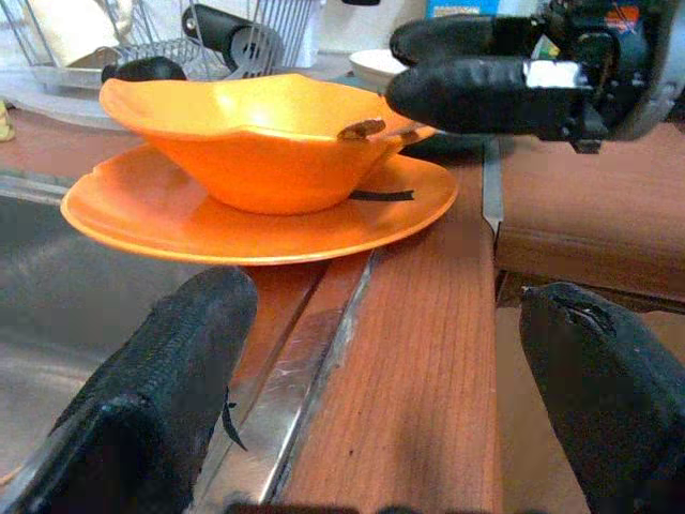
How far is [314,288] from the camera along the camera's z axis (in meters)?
0.204

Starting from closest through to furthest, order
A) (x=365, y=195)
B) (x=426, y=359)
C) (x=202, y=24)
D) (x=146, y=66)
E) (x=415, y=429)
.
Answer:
(x=415, y=429) < (x=426, y=359) < (x=365, y=195) < (x=146, y=66) < (x=202, y=24)

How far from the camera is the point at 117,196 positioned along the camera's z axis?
0.745 ft

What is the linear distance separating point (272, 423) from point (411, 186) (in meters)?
0.190

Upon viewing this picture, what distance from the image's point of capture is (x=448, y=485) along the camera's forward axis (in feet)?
0.427

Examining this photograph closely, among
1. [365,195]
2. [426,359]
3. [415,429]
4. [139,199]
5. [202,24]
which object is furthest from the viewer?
[202,24]

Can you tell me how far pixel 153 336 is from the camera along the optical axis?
0.219 feet

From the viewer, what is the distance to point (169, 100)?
276 mm

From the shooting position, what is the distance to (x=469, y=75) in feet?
0.505

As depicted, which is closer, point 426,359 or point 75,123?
point 426,359

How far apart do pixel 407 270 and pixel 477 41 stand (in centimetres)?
12.5

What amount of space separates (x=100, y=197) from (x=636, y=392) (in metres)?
0.237

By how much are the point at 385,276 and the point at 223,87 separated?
195mm

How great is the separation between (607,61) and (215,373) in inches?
6.77

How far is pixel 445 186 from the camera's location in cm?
27.0

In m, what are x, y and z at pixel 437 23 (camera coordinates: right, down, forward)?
(0.047, -0.125, 0.225)

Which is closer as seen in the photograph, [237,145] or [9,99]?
[237,145]

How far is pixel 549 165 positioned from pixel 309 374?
0.317 m

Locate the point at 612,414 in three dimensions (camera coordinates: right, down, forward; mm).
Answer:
(42, 24, 68)

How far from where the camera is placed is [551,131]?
0.168 metres

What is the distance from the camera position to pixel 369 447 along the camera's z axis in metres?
0.139

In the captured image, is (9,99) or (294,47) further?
(294,47)

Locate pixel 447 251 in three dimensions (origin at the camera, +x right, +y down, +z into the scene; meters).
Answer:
(0.056, -0.005, 0.243)
